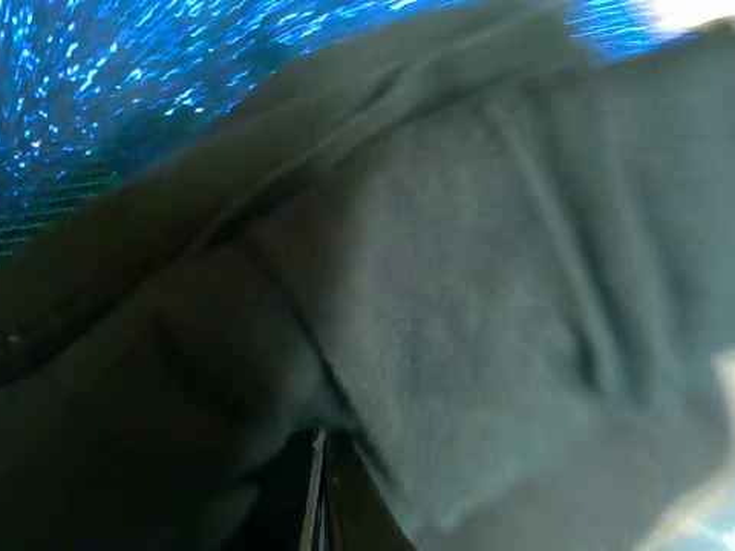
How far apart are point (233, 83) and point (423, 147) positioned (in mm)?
71

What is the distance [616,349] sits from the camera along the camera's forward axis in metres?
0.206

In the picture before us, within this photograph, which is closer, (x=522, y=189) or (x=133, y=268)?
(x=133, y=268)

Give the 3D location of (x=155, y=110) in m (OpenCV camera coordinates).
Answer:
(-0.074, -0.057, 0.166)

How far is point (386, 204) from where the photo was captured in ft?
0.544

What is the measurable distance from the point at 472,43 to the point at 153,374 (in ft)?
0.521

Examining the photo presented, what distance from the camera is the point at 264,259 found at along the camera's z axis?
0.497ft

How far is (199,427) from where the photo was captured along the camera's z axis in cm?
13.4

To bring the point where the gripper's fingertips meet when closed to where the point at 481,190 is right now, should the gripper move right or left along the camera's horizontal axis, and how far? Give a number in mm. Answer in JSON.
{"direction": "right", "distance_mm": 50}

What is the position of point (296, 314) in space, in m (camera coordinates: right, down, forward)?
(-0.022, 0.012, 0.149)

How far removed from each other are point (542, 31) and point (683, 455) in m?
0.185

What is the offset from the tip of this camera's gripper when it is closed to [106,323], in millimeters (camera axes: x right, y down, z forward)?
(-66, -20, 43)

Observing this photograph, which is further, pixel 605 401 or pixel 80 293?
pixel 605 401

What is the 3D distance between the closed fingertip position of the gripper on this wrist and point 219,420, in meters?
0.052

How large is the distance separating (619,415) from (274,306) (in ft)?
0.499

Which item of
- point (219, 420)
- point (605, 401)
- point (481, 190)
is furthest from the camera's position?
point (605, 401)

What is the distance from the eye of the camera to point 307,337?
0.149 metres

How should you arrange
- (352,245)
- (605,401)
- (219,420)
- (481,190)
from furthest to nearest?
1. (605,401)
2. (481,190)
3. (352,245)
4. (219,420)

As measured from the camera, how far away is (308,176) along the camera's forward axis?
162mm

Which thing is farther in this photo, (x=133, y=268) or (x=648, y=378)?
(x=648, y=378)

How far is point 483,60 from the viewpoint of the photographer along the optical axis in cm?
18.9

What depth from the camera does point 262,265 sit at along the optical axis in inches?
5.95

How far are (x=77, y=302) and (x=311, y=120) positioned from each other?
0.093 meters

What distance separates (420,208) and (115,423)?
11.5 cm

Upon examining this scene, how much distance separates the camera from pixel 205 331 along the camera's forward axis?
141mm

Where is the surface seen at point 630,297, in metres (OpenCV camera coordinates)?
(0.103, 0.009, 0.207)

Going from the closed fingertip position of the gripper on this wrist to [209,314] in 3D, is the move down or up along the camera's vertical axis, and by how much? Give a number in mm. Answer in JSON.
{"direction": "up", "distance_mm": 22}
